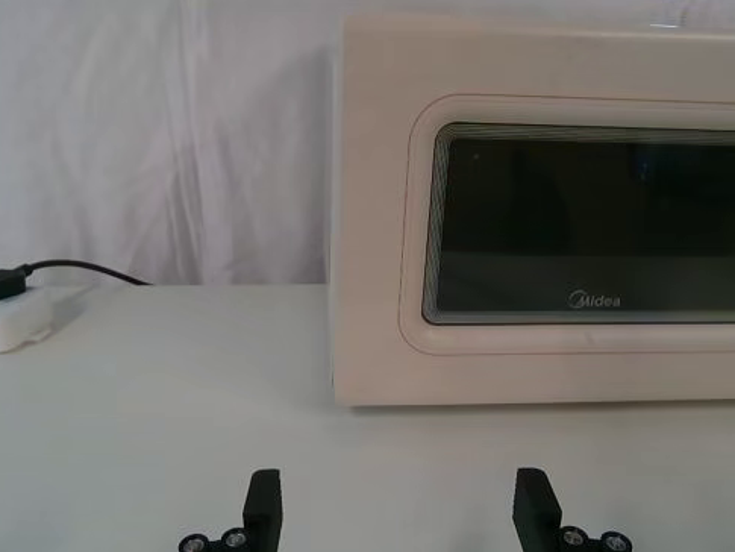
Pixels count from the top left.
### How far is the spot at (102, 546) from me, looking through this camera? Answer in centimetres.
29.3 cm.

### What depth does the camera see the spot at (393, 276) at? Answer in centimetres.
35.5 cm.

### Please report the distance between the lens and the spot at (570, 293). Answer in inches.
15.0 in.

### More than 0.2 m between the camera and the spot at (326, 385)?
Yes.

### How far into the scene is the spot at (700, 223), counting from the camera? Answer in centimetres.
37.3 cm.

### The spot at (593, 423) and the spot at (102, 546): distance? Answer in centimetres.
30.6 cm.

